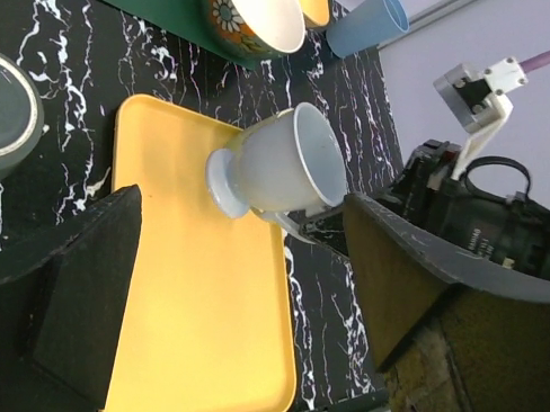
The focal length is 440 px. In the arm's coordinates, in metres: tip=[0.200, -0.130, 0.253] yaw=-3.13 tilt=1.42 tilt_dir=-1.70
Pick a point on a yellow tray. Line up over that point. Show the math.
Yellow tray: at (205, 341)
Spot straight below the gripper: (0, 290)
Error right in the picture ≈ 0.187 m
Error up in the picture ≈ -0.021 m
Picture right, in the arm's axes = (cos(yaw), sin(yaw)) = (cos(-3.13), sin(-3.13)) = (-1.000, -0.012)
Picture up, in the arm's axes = (-sin(yaw), cos(yaw)) = (0.012, -1.000)
Move = error right * picture right + error up * picture up = 0.187 * (-1.000, -0.012) + (-0.021) * (0.012, -1.000) = (-0.187, 0.019) m
Goal = tip + move = (0.200, -0.130) + (-0.187, 0.019) = (0.013, -0.111) m
Length of the move = sqrt((-0.187)^2 + 0.019^2) = 0.188 m
Lined up already (within 0.02 m)? 0.188 >= 0.02, so no
